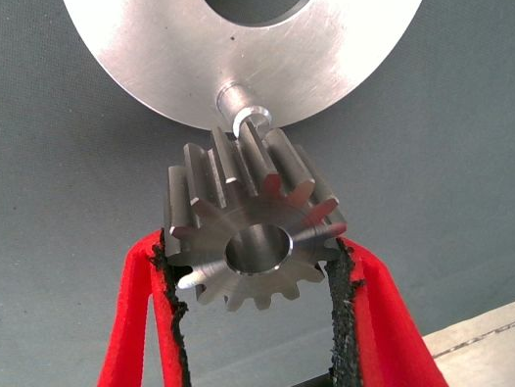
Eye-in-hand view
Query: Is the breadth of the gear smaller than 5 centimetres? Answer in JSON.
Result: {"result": true}
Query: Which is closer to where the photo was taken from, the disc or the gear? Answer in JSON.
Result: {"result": "gear"}
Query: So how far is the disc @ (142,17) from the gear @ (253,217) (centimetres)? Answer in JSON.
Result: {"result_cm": 8.3}
